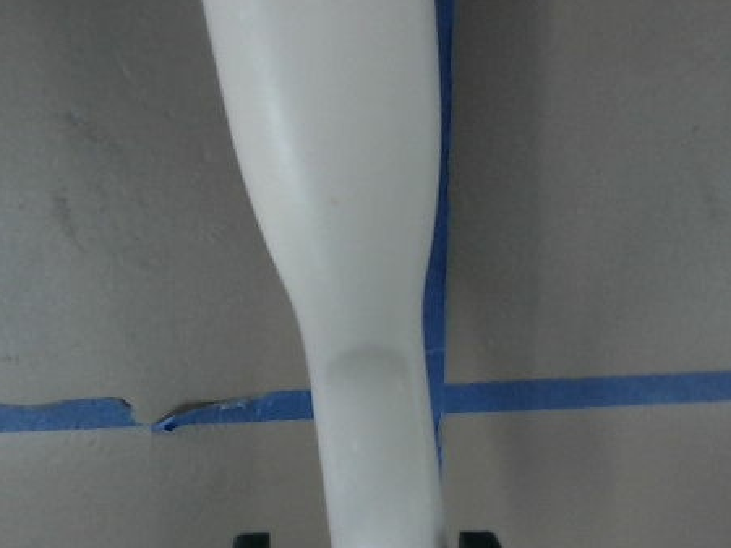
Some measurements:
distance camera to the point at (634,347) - 21 cm
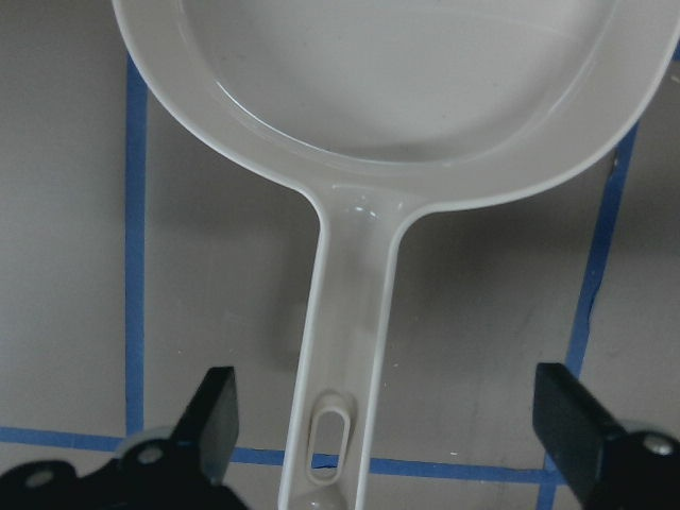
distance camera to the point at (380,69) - 23 cm
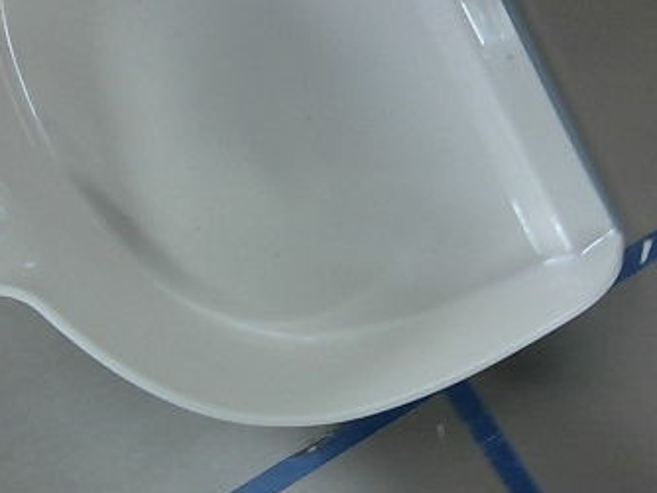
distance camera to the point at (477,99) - 31 cm
